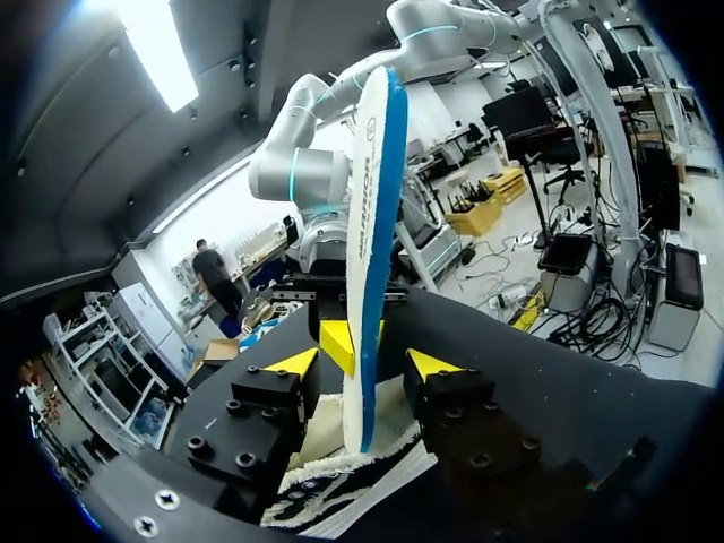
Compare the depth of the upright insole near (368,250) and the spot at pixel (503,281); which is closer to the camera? The upright insole near (368,250) is closest.
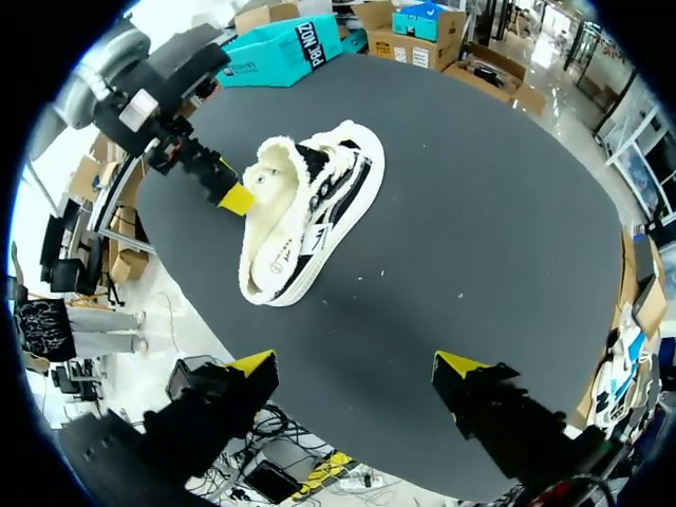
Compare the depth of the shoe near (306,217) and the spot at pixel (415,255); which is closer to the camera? The shoe near (306,217) is closest.
